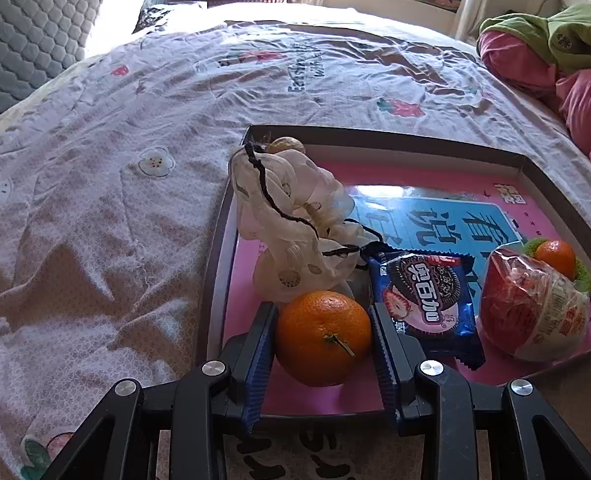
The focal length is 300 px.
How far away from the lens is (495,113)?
41.4cm

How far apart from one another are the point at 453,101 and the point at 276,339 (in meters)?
0.50

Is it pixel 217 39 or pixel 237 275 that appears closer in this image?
pixel 237 275

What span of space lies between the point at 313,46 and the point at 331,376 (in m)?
0.61

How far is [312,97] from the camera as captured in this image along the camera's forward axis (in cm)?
35.9

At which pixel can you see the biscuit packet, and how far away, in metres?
(422, 301), 0.135 metres

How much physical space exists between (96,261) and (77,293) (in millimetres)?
25

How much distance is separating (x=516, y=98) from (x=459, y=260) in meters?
0.58

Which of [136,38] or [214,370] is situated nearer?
[214,370]

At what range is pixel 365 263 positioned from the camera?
15.8cm

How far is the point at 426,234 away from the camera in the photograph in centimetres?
20.3

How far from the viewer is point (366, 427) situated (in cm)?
11.2

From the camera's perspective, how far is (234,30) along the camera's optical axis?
60.2cm

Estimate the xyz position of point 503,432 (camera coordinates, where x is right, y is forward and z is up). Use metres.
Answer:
(0.052, 0.052, -0.051)

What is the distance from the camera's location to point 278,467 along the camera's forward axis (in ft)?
0.34

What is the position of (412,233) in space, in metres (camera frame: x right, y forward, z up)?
(0.082, 0.204, 0.004)

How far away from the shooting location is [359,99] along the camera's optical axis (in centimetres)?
36.8

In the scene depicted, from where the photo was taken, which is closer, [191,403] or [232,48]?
[191,403]
